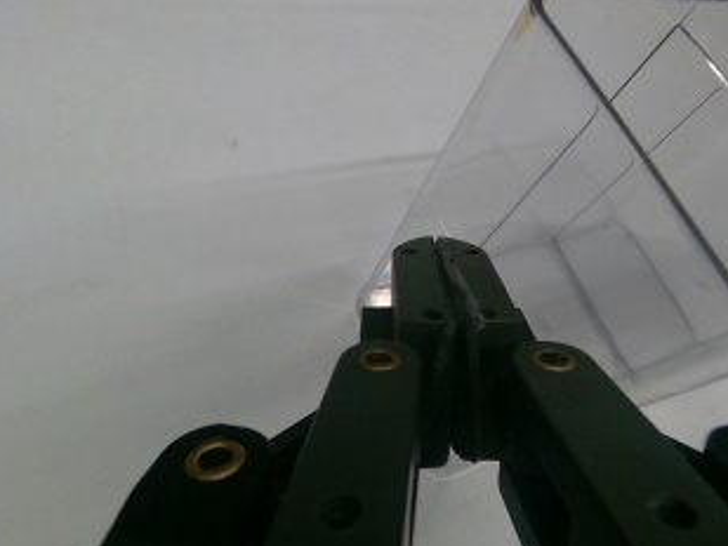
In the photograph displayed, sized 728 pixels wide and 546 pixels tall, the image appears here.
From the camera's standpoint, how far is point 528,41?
0.247 feet

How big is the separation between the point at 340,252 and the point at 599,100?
0.108 metres

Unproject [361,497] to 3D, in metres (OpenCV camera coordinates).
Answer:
(0.000, 0.023, 0.052)

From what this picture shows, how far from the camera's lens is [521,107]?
0.082 metres

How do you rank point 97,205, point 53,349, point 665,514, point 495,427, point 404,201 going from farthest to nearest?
point 404,201
point 97,205
point 53,349
point 495,427
point 665,514

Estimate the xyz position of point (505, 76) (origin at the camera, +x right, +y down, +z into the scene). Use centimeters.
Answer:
(2.3, -3.2, 8.3)

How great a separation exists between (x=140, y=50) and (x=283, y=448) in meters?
0.169

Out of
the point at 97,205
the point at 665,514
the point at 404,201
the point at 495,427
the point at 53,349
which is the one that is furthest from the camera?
the point at 404,201

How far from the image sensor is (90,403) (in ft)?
0.418

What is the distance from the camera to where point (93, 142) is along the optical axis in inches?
6.40

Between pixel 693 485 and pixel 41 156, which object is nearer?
pixel 693 485

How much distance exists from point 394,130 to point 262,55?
58 mm

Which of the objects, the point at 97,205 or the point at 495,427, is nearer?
the point at 495,427

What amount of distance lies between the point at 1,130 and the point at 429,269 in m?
0.138

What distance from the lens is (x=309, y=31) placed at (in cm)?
21.4

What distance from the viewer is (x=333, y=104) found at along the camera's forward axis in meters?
0.197

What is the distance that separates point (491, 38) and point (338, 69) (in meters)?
0.089

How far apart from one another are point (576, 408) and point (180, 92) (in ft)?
0.551

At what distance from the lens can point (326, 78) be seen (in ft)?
0.666

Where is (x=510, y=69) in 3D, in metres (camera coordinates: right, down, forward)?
(0.024, -0.033, 0.081)

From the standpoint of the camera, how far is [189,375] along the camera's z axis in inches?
5.36

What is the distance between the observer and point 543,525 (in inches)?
2.66
